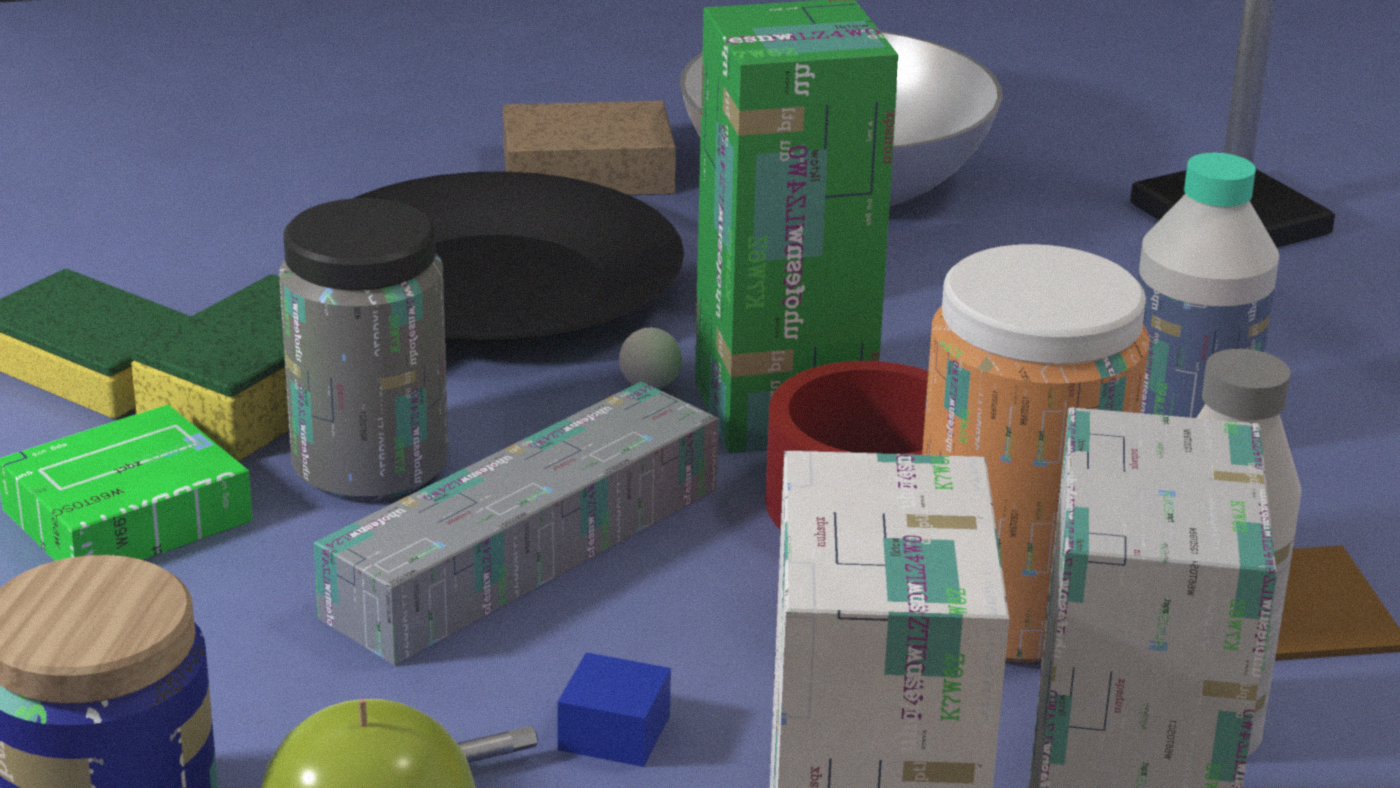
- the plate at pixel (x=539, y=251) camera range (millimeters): 1337
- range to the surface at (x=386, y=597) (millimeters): 997
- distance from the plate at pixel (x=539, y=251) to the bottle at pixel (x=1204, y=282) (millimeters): 377
